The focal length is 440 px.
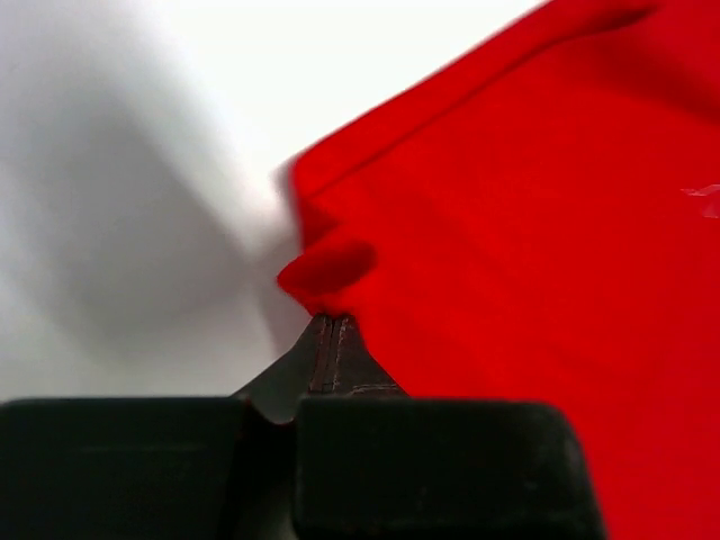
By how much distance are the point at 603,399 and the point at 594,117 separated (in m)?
0.166

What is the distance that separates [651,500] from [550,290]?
20.1cm

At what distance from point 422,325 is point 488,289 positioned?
0.036m

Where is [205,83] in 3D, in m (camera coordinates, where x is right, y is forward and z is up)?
(-0.051, 0.154, 0.067)

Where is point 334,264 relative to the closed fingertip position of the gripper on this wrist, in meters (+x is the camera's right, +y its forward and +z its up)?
(-0.002, 0.033, 0.021)

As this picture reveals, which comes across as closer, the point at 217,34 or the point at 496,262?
the point at 217,34

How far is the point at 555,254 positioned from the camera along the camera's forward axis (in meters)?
0.213

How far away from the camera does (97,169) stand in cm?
15.7

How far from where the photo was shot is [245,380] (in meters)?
0.207

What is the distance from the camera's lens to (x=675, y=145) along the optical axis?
0.205 meters

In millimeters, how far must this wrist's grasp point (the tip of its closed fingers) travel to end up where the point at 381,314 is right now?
50

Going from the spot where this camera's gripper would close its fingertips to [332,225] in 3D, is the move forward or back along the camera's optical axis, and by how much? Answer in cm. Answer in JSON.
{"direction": "forward", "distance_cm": 2.8}

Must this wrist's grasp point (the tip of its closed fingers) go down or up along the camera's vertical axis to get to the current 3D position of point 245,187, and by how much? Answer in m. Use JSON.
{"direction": "up", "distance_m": 0.051}

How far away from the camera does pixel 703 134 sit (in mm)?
205

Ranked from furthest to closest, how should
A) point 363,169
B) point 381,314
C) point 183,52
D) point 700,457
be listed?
point 700,457
point 381,314
point 363,169
point 183,52

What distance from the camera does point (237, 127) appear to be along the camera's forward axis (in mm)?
163

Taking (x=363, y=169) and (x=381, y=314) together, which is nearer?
(x=363, y=169)

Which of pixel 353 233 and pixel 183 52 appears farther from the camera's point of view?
pixel 353 233

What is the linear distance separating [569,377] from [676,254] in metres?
0.086

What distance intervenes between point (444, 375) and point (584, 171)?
0.116m

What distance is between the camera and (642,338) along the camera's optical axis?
0.251m

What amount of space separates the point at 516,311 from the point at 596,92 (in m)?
0.104

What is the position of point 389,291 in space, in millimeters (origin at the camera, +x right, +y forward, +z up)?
(17, 193, -8)

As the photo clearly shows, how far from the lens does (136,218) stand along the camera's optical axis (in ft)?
0.548

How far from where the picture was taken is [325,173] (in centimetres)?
17.0

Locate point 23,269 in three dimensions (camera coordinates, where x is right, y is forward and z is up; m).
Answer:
(-0.124, 0.165, 0.002)

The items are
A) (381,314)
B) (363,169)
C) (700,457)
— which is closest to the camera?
(363,169)
